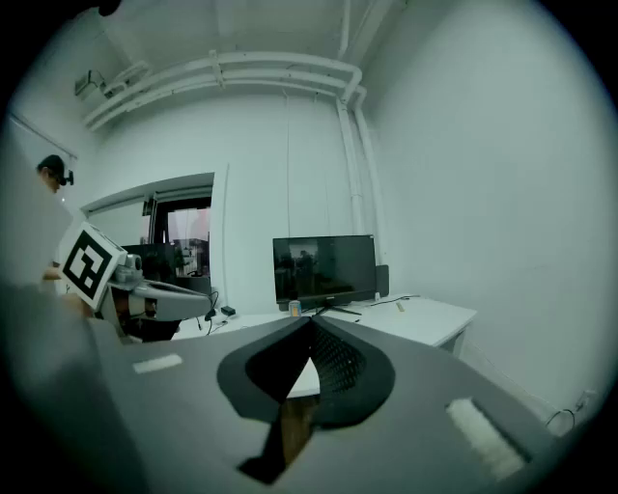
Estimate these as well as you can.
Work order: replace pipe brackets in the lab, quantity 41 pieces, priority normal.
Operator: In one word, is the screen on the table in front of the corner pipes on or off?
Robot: Off
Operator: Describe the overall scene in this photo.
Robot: A wide-angle view shows a pale-walled room with white pipes running near the ceiling and down the wall. White tables hold electronic equipment, and a person wearing a dark cap stands at the left edge. Parts of the gripper fill the lower part of the view.
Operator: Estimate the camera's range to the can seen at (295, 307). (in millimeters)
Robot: 614
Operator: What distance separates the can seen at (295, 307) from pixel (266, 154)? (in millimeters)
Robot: 1119
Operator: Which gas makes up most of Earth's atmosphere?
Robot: Nitrogen
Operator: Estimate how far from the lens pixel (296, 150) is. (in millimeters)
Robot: 1086
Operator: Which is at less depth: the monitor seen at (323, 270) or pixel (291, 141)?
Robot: monitor seen at (323, 270)
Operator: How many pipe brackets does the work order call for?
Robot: 41 pieces
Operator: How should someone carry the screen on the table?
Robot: Upright, with both hands on its frame
